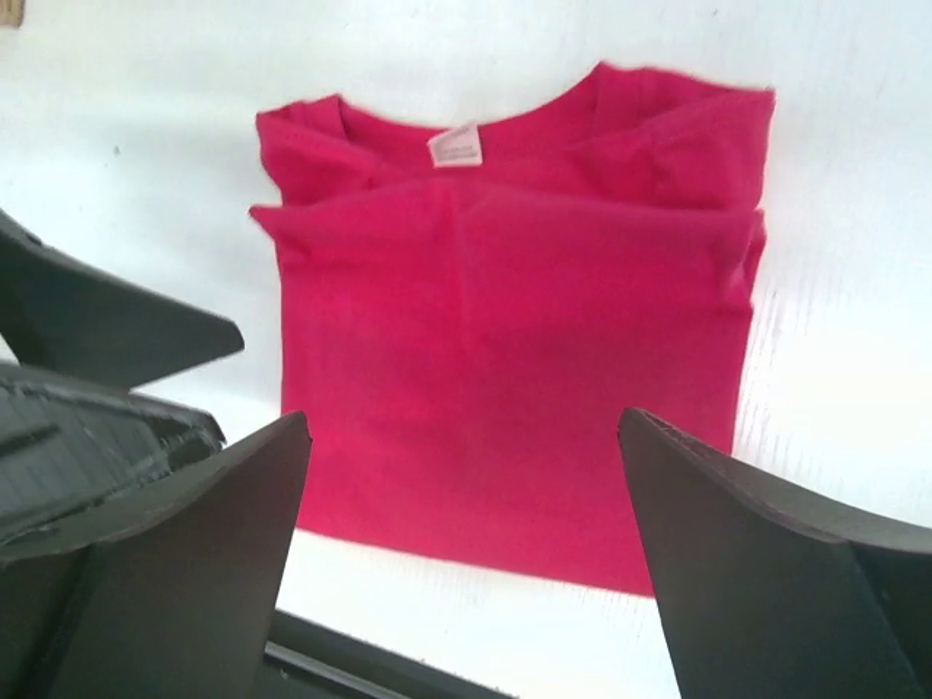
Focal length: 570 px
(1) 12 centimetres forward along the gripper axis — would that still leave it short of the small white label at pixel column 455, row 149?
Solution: Yep.
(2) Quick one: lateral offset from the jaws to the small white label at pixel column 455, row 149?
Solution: Left: 1.0 centimetres.
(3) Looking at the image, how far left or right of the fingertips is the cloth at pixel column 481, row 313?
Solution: Right: 0.4 centimetres.
